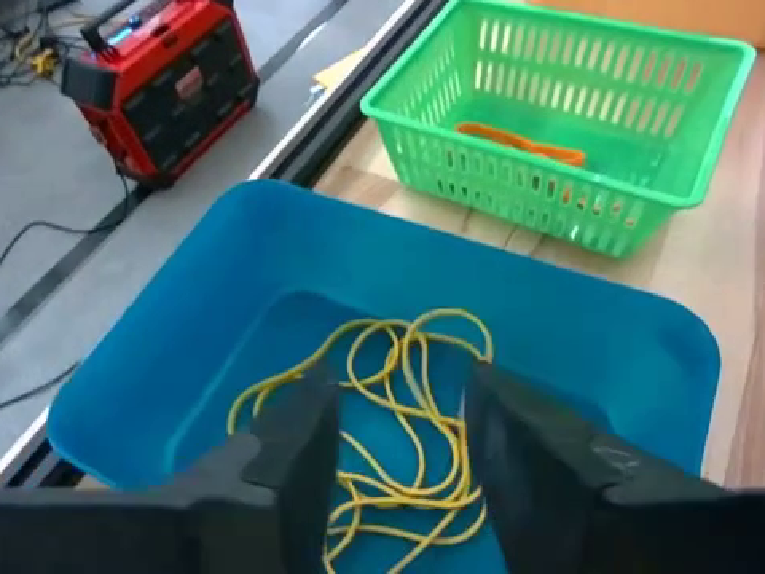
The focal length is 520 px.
Are my fingertips within 6 cm of the blue basket at (294, 262)?

no

